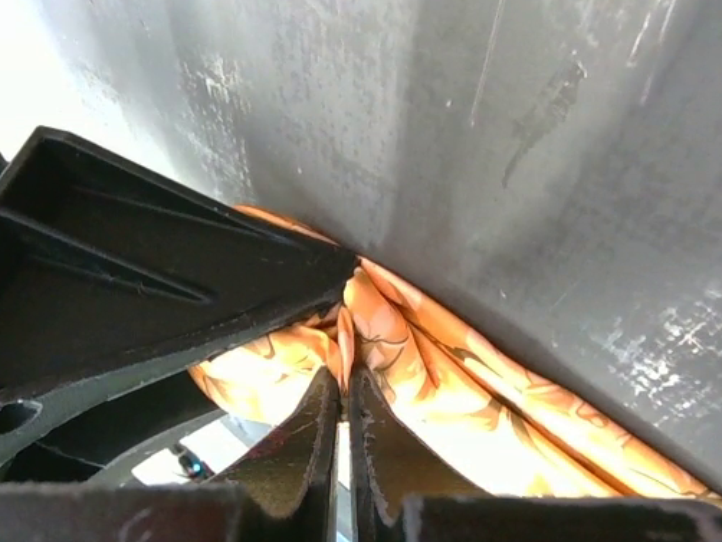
1. From this vantage point, how far off is the point at (x=168, y=283), in millimeters?
about 127 mm
2. From the camera, how far is the point at (x=318, y=312), in millimeters?
about 141 mm
3. Depth to the point at (x=551, y=282), please. In millimeters, please.
about 104 mm
4. which one is more distant the point at (x=693, y=76) or the point at (x=209, y=222)
the point at (x=209, y=222)
5. What is the direct line distance between the point at (x=154, y=29) and the point at (x=168, y=283), in millimeters?
about 66 mm
6. What is the depth value of the point at (x=25, y=482), in millimeters?
about 147 mm
7. Estimate the distance between the camera and the point at (x=154, y=29). In millimeters, please.
about 144 mm
